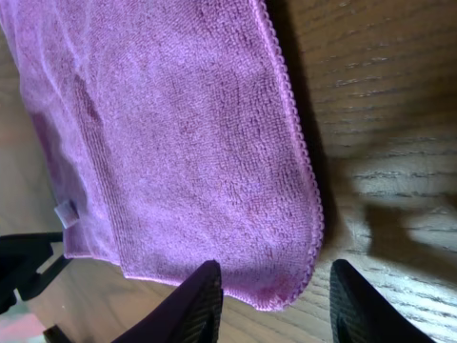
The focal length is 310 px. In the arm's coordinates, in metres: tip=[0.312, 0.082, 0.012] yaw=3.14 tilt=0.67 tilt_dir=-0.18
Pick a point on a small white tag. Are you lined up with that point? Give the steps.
Small white tag: at (64, 210)
Where the gripper would land if lowered straight down: (305, 255)
Offset right in the image ≈ -0.256 m
Offset up in the image ≈ -0.059 m (as if seen from straight overhead; perspective puts the point's pixel above the landing spot)
Image right, in the arm's axes = (cos(yaw), sin(yaw)) = (cos(3.14), sin(3.14)) = (-1.000, 0.002)
Image up, in the arm's axes = (-sin(yaw), cos(yaw)) = (-0.002, -1.000)
Move = offset right × image right + offset up × image up = -0.256 × (-1.000, 0.002) + (-0.059) × (-0.002, -1.000) = (0.256, 0.058) m
New position = tip + move = (0.312, 0.082) + (0.256, 0.058) = (0.568, 0.140) m
Length of the move = √(0.256² + 0.058²) = 0.262 m
Lined up (within 0.02 m)? 0.262 ≥ 0.02, so no
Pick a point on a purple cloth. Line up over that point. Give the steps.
Purple cloth: at (157, 94)
Where the gripper would land if lowered straight down: (305, 255)
Offset right in the image ≈ -0.090 m
Offset up in the image ≈ 0.051 m
Image right, in the arm's axes = (cos(yaw), sin(yaw)) = (cos(3.14), sin(3.14)) = (-1.000, 0.002)
Image up, in the arm's axes = (-sin(yaw), cos(yaw)) = (-0.002, -1.000)
Move = offset right × image right + offset up × image up = -0.090 × (-1.000, 0.002) + 0.051 × (-0.002, -1.000) = (0.090, -0.051) m
New position = tip + move = (0.312, 0.082) + (0.090, -0.051) = (0.402, 0.031) m
Length of the move = √(0.090² + (-0.051)²) = 0.103 m
Lined up before the move (within 0.02 m)? 0.103 ≥ 0.02, so no
